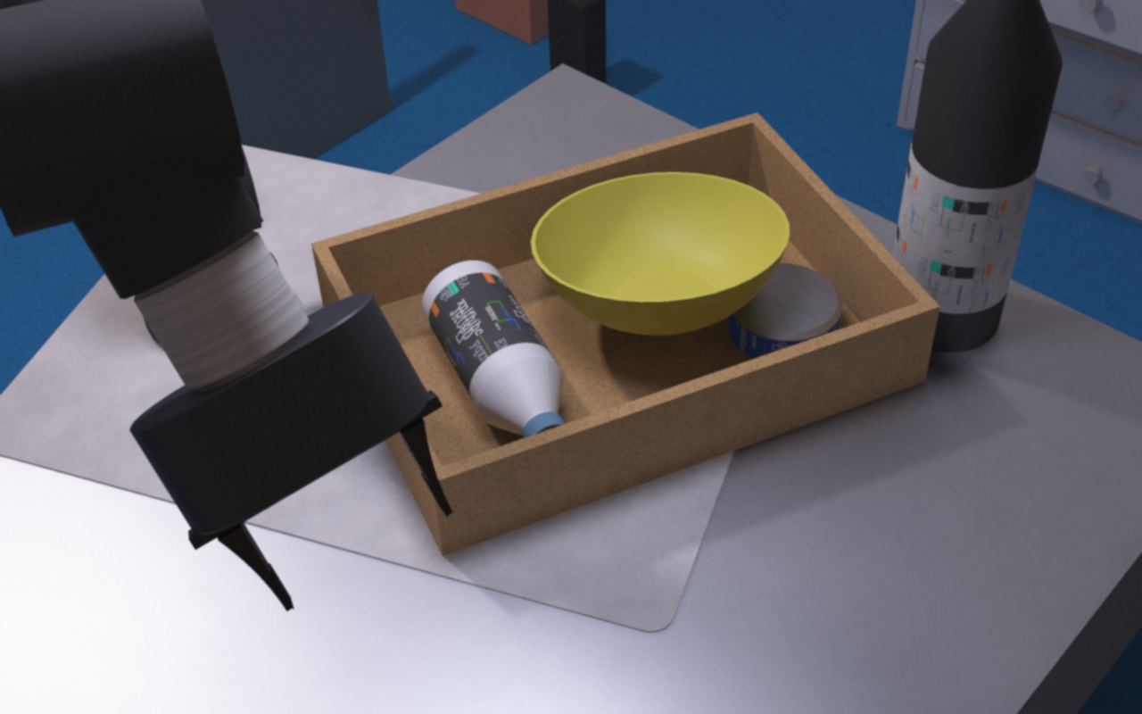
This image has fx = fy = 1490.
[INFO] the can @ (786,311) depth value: 110.0 centimetres
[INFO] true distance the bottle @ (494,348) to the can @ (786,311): 22.3 centimetres
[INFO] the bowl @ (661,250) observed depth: 116.5 centimetres
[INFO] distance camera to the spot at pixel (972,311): 109.4 centimetres
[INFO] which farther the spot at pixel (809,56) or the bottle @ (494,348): The spot at pixel (809,56)
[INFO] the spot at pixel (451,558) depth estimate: 99.1 centimetres
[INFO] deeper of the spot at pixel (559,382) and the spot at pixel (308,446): The spot at pixel (559,382)
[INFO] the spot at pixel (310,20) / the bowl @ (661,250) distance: 149.9 centimetres
